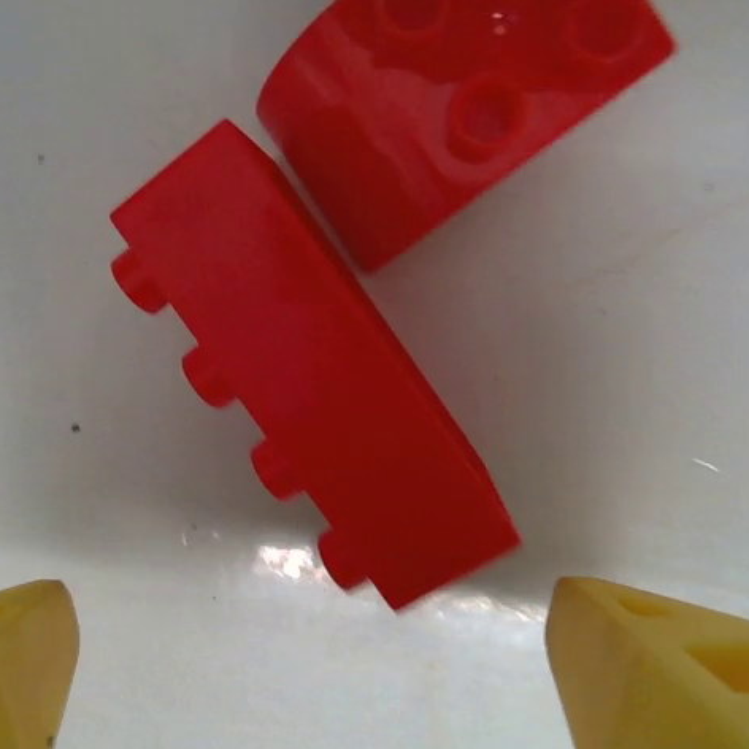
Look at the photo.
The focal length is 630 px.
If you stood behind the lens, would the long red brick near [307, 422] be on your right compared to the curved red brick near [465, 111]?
no
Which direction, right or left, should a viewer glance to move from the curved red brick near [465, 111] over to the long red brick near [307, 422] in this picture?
left
